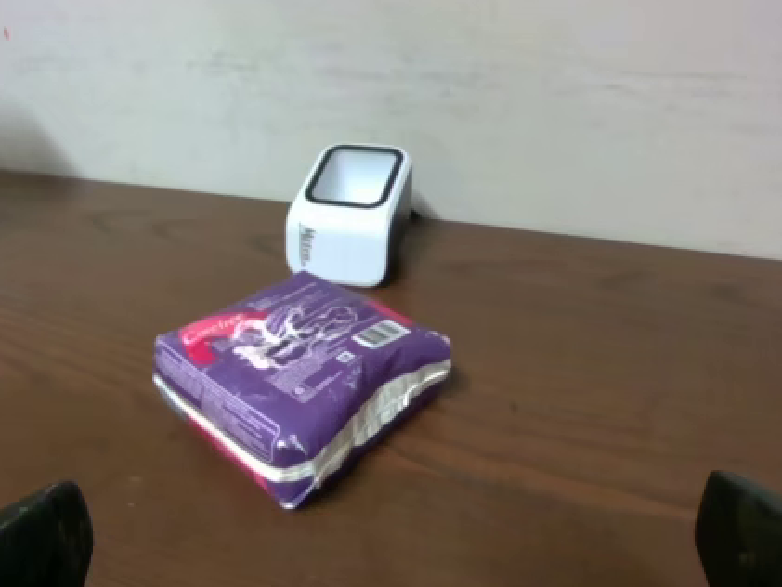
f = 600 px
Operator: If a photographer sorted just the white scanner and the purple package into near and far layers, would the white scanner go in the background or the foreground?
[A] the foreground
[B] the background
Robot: B
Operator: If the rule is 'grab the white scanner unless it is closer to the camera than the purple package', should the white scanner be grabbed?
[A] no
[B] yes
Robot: B
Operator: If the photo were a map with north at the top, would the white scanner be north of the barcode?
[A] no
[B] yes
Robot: B
